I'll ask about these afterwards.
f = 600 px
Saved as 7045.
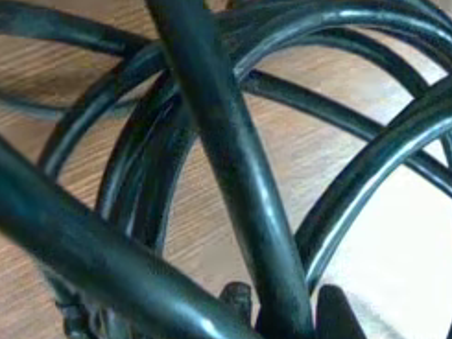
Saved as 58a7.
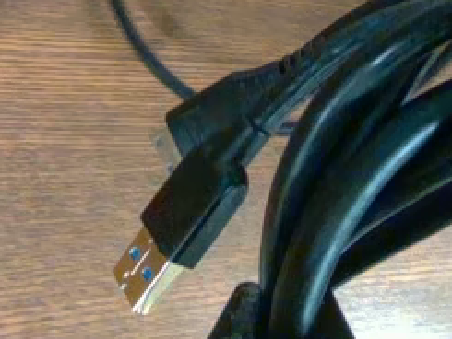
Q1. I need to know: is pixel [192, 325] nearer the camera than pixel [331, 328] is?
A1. No

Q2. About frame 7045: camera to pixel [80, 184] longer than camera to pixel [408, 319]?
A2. No

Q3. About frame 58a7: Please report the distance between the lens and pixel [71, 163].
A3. 25.1 centimeters

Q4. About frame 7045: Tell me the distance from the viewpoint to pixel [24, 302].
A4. 24.1 centimeters

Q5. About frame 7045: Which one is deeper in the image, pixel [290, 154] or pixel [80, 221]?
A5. Pixel [290, 154]

